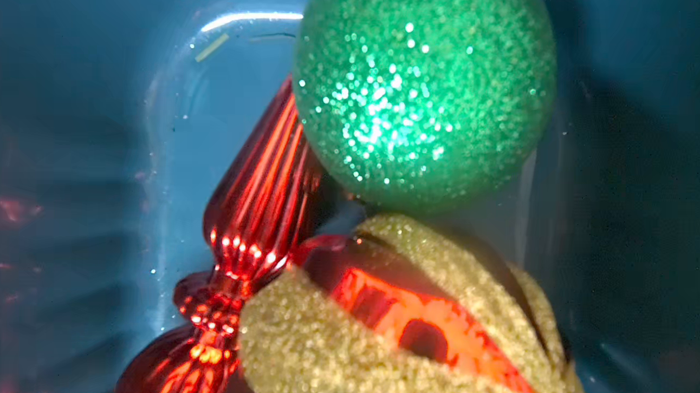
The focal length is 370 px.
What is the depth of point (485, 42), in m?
0.072
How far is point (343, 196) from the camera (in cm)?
11.3
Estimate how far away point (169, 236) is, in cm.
11.9
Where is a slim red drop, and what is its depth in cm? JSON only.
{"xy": [252, 220], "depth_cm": 9.5}
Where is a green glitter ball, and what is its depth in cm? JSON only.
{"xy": [423, 63], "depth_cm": 7.1}
